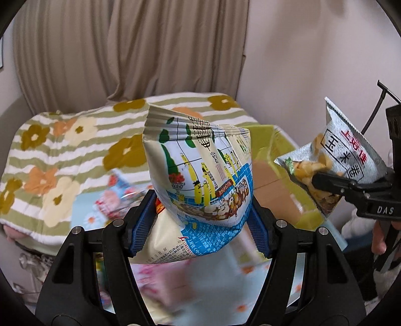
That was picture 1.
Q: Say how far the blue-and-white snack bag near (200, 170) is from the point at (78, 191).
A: 731 millimetres
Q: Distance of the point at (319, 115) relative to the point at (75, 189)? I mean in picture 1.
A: 1306 millimetres
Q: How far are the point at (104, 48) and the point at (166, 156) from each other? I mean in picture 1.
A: 1372 millimetres
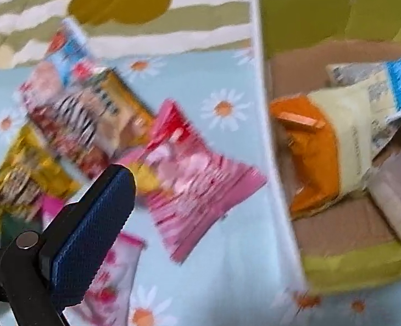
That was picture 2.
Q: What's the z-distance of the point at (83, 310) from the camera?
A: 280 millimetres
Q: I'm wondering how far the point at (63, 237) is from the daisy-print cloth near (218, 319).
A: 253 millimetres
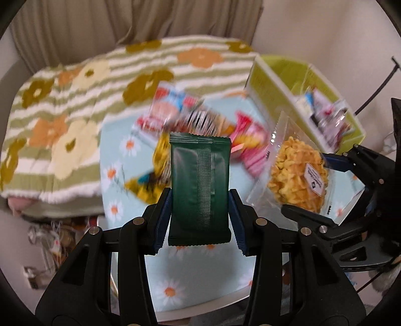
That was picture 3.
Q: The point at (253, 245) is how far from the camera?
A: 66 millimetres
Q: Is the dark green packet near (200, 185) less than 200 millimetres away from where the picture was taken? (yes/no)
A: yes
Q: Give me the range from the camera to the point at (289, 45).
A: 793 millimetres
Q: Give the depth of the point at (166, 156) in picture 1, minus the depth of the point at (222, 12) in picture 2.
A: -600 millimetres
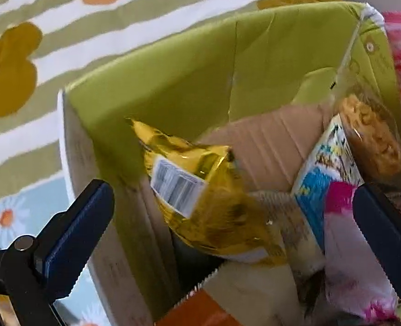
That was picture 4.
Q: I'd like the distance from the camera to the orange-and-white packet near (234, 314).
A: 156 millimetres
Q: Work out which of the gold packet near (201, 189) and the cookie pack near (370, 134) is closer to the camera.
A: the gold packet
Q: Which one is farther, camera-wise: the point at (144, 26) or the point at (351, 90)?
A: the point at (144, 26)
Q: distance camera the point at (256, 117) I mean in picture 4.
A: 279 millimetres
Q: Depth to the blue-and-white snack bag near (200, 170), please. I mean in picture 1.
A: 72 millimetres
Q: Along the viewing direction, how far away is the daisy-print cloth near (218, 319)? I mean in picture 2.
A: 296 millimetres
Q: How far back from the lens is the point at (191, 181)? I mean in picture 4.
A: 155 millimetres
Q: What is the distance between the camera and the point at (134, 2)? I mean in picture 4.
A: 557 millimetres
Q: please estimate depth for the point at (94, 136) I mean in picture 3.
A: 501 millimetres
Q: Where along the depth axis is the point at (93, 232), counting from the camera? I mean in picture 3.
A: 61 millimetres
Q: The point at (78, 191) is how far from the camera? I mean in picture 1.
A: 522 millimetres
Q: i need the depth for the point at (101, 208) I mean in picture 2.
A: 98 millimetres
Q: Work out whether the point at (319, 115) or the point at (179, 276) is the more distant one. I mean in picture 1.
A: the point at (319, 115)
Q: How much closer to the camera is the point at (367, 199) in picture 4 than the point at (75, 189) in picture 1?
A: 430 millimetres
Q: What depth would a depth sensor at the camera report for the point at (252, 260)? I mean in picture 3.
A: 215 millimetres
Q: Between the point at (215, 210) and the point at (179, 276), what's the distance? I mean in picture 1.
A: 259 millimetres
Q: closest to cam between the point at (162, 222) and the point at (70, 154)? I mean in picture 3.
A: the point at (162, 222)
